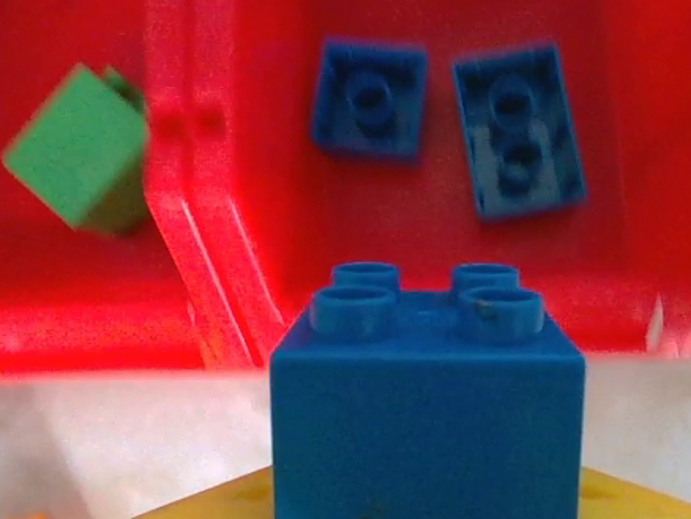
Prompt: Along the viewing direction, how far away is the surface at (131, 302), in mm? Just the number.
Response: 174

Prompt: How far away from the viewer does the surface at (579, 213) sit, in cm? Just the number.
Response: 19

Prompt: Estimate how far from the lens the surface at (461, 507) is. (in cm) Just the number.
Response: 6

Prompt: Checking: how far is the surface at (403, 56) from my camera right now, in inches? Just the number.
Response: 7

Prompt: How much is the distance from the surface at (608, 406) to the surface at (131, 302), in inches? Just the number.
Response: 6

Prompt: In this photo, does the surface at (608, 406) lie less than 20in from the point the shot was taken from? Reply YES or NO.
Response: YES

